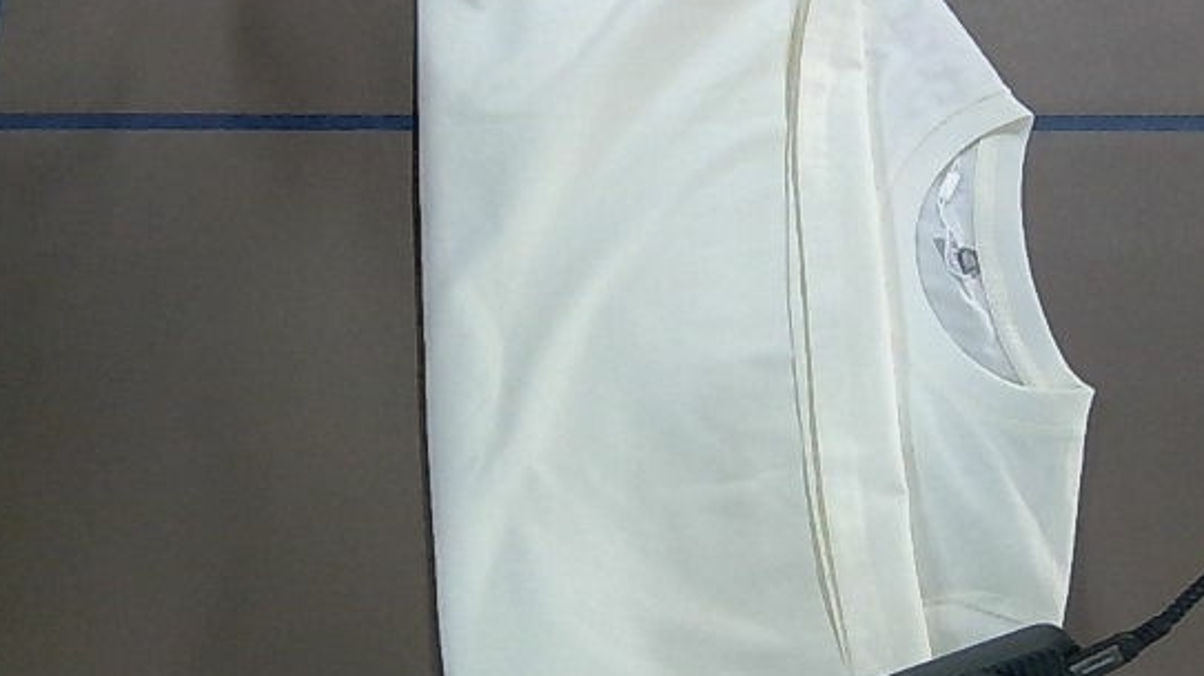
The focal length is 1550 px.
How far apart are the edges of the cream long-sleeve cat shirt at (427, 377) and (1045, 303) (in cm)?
34.0
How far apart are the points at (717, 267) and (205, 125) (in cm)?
30.9
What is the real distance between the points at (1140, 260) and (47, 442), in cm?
60.4
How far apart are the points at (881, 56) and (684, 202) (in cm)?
15.1
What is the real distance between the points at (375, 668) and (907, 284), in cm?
34.8
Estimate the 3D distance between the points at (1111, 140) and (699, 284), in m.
0.257
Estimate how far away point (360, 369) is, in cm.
84.9
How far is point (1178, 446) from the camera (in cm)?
83.1
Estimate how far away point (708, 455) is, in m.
0.820
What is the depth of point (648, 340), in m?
0.844
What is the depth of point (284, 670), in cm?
78.9
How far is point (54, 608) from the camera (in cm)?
79.5
